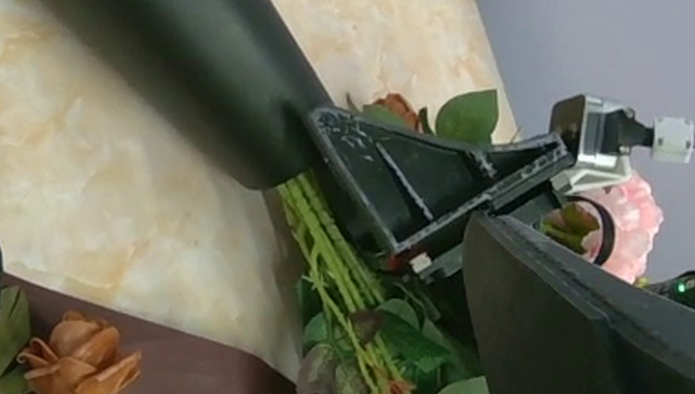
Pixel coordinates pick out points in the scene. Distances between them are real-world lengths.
Query: From point x=585, y=374, how far is point x=268, y=251?
Result: It comes to 15.1 inches.
Query: Between point x=560, y=268 and point x=15, y=371, which is further from where the shot was taken?
Result: Looks like point x=15, y=371.
Query: Quick one: point x=552, y=41 or point x=268, y=251, which is farther out from the camera?
Result: Point x=552, y=41, by depth.
Query: Please estimate how far point x=15, y=371 lies from point x=690, y=352.
Result: I get 11.7 inches.
